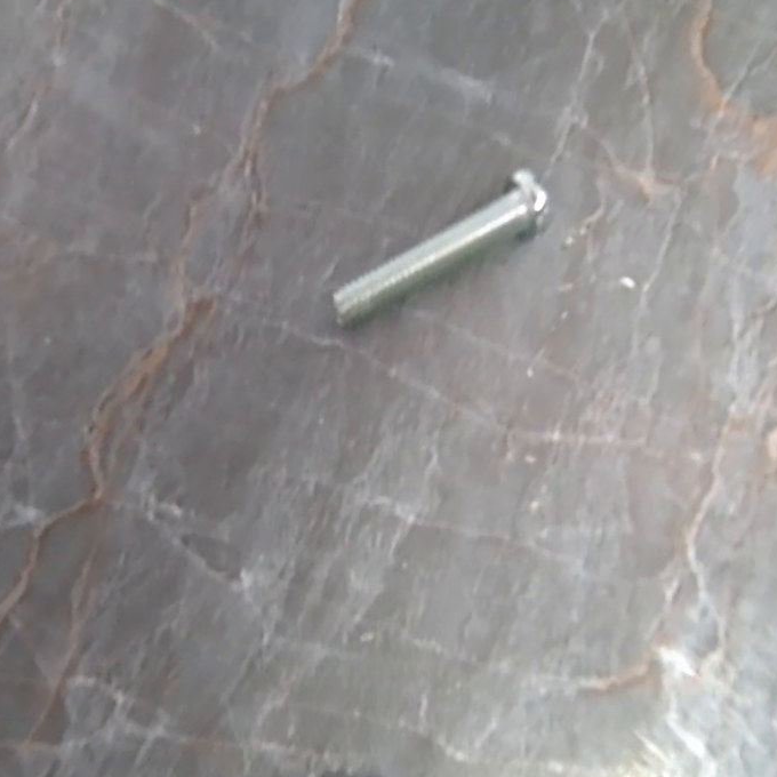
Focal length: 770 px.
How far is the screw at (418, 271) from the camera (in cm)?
10.7
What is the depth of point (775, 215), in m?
0.118
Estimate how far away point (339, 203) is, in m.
0.115
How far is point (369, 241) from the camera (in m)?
0.114
